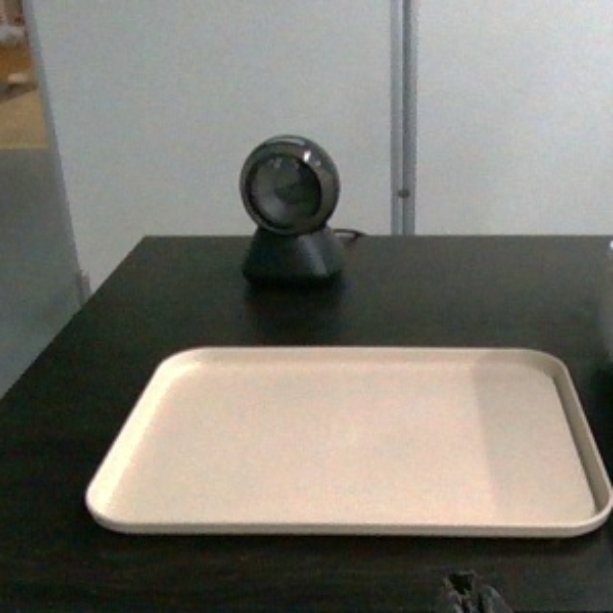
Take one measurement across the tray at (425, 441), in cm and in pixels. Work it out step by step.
True size ~ 30.0 cm
Edge pixels: (118, 438), (594, 444)
Size in the image = sqrt((594 - 118)**2 + (444 - 438)**2) = 476 px
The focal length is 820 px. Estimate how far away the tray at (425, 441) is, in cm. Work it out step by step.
Depth = focal length * true size / size in the image = 820 * 30.0 / 476 = 51.7 cm
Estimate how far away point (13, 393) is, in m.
0.600
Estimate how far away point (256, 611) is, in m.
0.408
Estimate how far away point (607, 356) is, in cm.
64.0
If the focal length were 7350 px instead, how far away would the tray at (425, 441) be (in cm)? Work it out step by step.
Depth = focal length * true size / size in the image = 7350 * 30.0 / 476 = 463.2 cm
